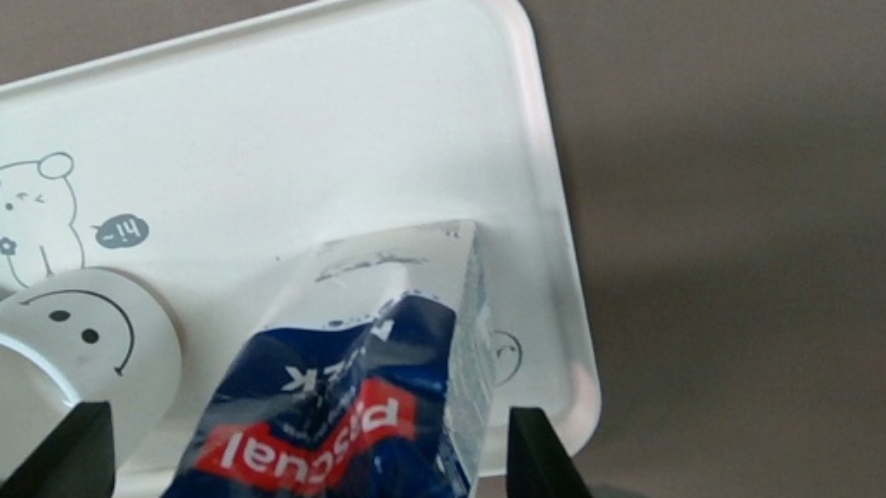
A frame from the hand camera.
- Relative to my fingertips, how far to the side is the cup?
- Left 154 millimeters.
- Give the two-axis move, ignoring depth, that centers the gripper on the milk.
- Right 7 millimeters; up 10 millimeters.
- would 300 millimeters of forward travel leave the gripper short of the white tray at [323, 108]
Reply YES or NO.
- NO.
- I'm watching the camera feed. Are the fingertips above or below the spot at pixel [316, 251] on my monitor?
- Below.
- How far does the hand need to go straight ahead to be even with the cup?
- ~148 millimeters.
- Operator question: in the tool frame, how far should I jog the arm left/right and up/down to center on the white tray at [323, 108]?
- Left 5 millimeters; up 75 millimeters.
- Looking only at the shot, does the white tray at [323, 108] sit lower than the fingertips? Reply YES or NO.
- NO.
